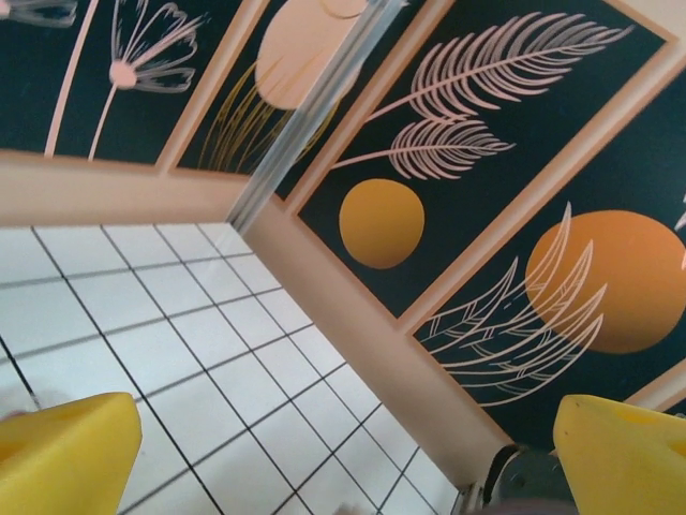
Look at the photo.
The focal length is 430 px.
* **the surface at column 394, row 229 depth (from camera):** 825 millimeters
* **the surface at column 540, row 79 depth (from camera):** 679 millimeters
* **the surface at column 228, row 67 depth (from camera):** 648 millimeters
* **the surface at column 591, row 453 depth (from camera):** 83 millimeters
